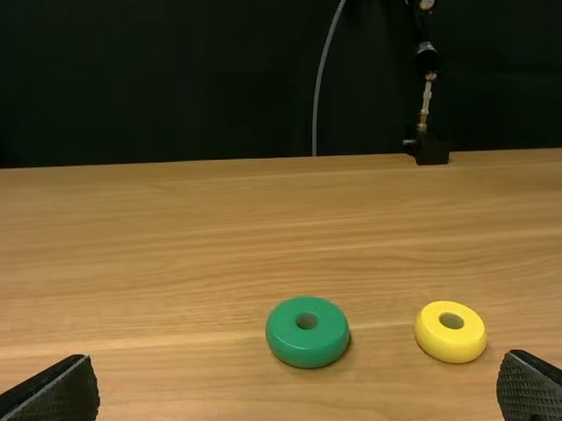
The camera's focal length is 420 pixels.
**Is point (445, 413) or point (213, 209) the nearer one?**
point (445, 413)

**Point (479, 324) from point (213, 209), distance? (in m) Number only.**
0.30

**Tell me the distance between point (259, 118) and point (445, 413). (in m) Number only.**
0.52

